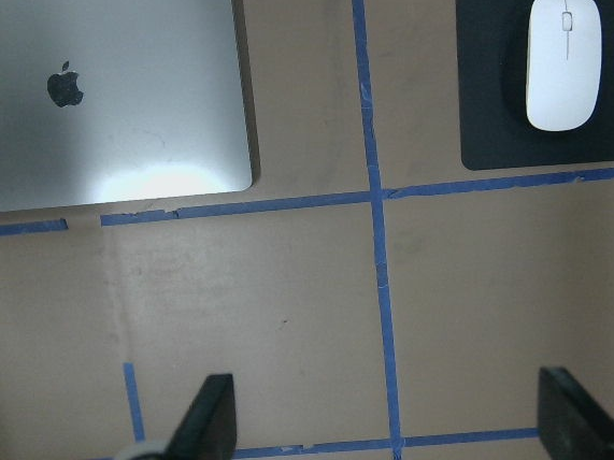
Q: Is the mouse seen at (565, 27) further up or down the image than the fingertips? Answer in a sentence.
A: In the image, the mouse seen at (565, 27) appears further up.
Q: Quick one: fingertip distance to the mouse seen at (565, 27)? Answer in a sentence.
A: Right now, the mouse seen at (565, 27) is 348 millimeters from the gripper tips.
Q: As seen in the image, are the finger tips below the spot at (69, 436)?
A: No.
